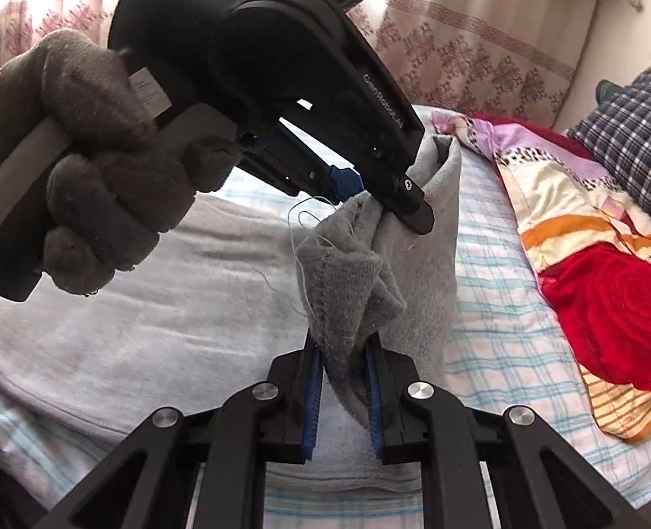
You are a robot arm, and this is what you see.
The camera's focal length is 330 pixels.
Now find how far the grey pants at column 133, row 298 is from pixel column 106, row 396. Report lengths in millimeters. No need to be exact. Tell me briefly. Roughly 90 millimetres in a straight line.
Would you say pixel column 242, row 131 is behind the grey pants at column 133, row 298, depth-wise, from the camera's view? no
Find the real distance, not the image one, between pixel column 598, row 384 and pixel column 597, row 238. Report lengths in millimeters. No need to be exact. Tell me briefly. 192 millimetres
